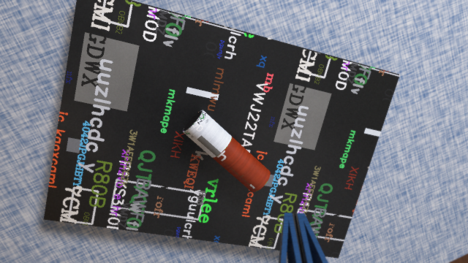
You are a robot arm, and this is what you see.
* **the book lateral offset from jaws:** left: 1.5 centimeters
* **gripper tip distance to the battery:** 10.8 centimeters
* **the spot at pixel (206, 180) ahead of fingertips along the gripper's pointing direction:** 10.0 centimeters
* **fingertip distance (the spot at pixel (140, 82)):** 15.2 centimeters
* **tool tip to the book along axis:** 13.2 centimeters
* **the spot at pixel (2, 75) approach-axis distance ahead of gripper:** 12.4 centimeters
